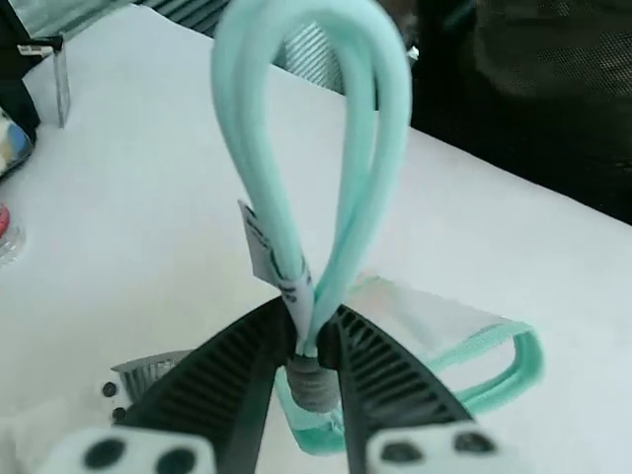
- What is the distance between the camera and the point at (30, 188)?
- Its depth is about 18.8in.
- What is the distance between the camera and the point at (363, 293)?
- Its depth is about 15.8in.
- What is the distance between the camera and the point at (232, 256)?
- Its depth is about 17.3in.
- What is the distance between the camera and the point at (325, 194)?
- Its depth is about 18.8in.
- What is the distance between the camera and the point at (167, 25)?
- Its depth is about 24.6in.
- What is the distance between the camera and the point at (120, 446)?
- Its depth is about 2.9in.
